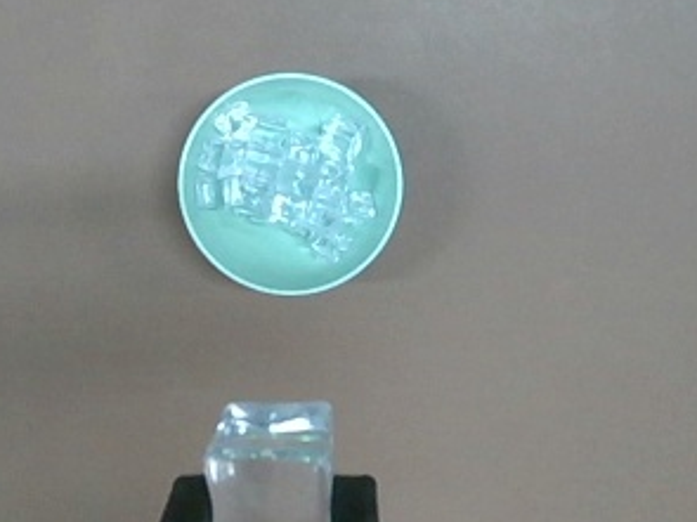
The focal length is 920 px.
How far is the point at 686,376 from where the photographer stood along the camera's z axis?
630 millimetres

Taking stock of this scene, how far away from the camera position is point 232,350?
0.620 m

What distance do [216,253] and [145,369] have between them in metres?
0.110

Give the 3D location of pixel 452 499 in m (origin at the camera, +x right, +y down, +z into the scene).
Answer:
(0.071, 0.164, 0.646)

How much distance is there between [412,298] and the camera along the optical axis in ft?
2.016

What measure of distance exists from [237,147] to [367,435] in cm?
21.7

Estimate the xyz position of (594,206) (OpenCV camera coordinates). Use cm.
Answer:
(16.1, -3.7, 60.3)

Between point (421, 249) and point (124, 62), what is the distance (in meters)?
0.228

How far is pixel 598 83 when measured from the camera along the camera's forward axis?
0.586 meters

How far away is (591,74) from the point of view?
585 mm

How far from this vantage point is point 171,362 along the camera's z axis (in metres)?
0.621

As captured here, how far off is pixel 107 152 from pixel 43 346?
5.48 inches

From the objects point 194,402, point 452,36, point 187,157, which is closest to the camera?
point 187,157

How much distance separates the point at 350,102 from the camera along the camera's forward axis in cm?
54.7

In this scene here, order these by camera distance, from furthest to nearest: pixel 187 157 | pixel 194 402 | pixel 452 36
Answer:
pixel 194 402 → pixel 452 36 → pixel 187 157

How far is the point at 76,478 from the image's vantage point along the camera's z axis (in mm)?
638

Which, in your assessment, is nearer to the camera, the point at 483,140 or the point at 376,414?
the point at 483,140

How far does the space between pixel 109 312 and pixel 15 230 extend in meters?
0.083

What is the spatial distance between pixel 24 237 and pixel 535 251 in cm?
33.7

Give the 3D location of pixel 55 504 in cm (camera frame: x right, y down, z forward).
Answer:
(-20.3, 16.8, 64.2)

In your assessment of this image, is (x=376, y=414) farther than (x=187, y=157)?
Yes

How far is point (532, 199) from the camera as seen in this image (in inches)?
23.68

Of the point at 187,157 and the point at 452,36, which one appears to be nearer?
the point at 187,157
